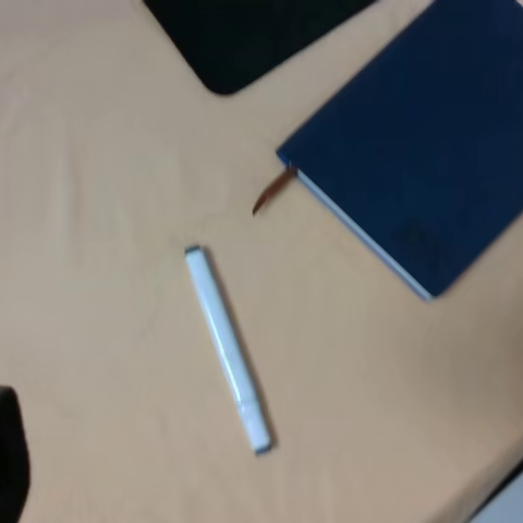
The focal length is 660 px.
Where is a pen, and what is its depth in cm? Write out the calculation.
Position in the image: (227, 347)
Endpoints: (191, 246), (265, 451)
Size in pixels = sqrt((265 - 191)**2 + (451 - 246)**2) = 218 px
Real size ~ 15.1 cm
Depth = focal length * real size / size in pixels = 660 * 15.1 / 218 = 45.7 cm
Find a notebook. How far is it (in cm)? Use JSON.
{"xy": [453, 142], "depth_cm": 49.3}
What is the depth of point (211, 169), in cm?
48.9
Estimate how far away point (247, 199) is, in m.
0.486
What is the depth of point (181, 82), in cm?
49.8
